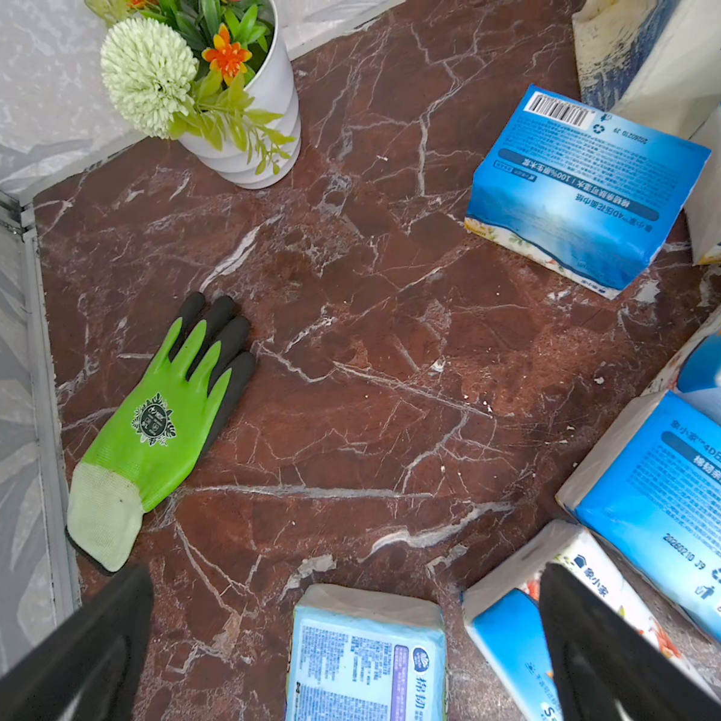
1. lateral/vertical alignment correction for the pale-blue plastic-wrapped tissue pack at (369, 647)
1cm right and 18cm down
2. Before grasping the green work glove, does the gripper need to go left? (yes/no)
Yes
